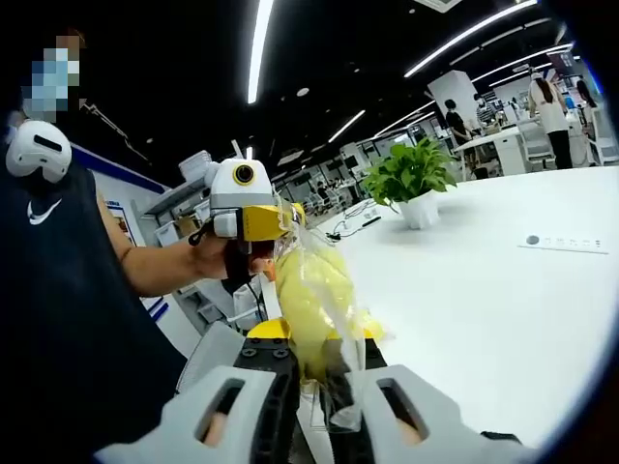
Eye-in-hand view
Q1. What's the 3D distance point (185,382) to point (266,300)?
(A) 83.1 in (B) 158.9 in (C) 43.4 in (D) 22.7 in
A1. D

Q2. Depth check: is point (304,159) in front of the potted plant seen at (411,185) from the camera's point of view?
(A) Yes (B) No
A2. B

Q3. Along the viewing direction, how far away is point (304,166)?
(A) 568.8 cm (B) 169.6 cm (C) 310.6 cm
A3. A

